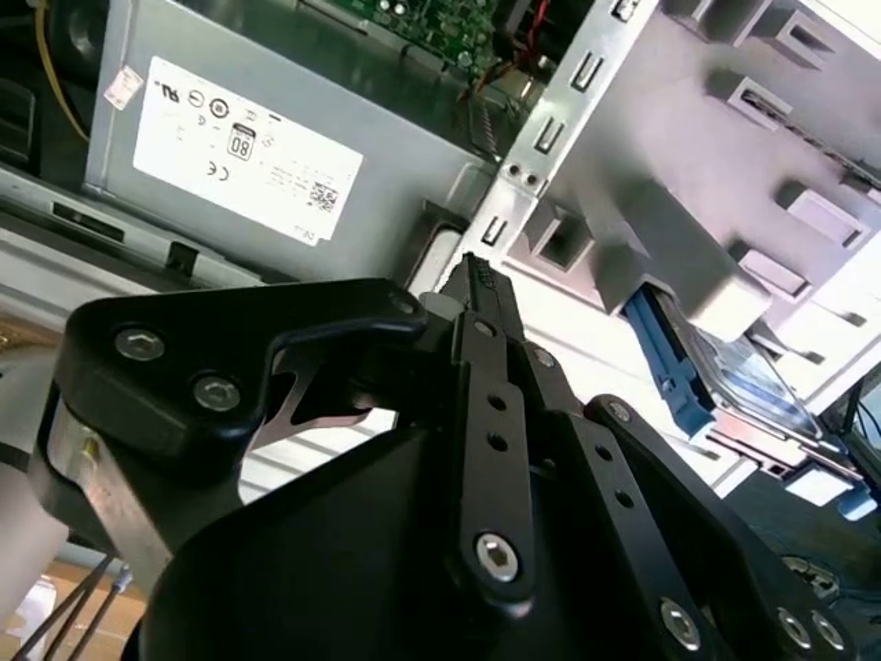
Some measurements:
Next, the distance between the grey box at (292,61) and the white label at (212,143). Give it in m. Round it.
Answer: 0.04 metres
From the image, estimate how long the white label at (212,143) really is. Give it in m. Round it.
Answer: 0.08 metres
